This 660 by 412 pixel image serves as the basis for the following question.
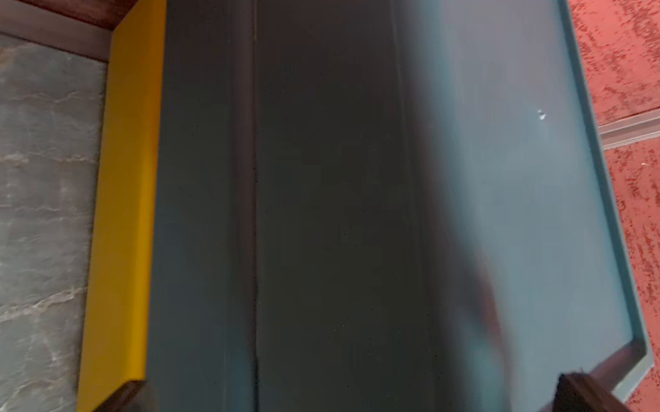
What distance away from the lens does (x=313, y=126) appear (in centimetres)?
12.4

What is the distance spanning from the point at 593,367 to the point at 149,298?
0.173 metres

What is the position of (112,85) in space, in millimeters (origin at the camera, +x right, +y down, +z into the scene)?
(-125, -66, 249)

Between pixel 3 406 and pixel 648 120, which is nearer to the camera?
pixel 3 406

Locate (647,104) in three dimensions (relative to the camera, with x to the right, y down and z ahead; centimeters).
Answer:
(45.2, -13.6, 56.3)

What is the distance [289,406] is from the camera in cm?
12.0

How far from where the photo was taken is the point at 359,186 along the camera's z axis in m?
0.109

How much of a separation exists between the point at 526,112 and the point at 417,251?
0.086 meters

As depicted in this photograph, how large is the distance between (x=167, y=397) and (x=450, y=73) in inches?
5.72

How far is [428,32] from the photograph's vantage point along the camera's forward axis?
102 mm

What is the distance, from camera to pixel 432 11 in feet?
0.339

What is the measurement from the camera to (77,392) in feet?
0.780

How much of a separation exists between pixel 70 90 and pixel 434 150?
240 millimetres

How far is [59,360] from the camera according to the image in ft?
0.768

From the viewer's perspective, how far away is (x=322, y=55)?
124 millimetres

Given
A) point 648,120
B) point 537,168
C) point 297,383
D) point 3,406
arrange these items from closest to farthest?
point 297,383 → point 537,168 → point 3,406 → point 648,120

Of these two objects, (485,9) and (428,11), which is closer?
(428,11)

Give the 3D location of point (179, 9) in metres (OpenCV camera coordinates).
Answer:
(-0.072, -0.089, 0.200)

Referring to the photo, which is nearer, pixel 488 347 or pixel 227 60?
pixel 488 347

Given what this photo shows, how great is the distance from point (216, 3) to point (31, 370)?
0.189 metres

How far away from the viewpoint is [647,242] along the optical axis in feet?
2.035

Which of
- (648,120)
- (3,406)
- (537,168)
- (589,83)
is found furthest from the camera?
(648,120)
